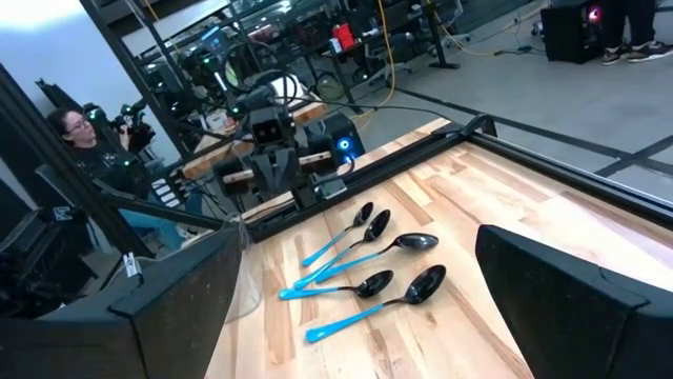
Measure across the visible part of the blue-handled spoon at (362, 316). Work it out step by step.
Real size ≈ 18.7 cm
Endpoints: (315, 341), (444, 275)
Size in the image = √((444 − 315)² + (341 − 275)²) = 145 px
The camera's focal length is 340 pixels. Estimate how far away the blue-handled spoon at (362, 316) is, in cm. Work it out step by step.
Depth = focal length × real size / size in the image = 340 × 18.7 / 145 = 43.8 cm
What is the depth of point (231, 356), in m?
0.487
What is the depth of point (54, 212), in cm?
89.5
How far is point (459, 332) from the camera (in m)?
0.383
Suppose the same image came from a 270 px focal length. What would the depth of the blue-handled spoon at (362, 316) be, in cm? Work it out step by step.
Depth = focal length × real size / size in the image = 270 × 18.7 / 145 = 34.8 cm
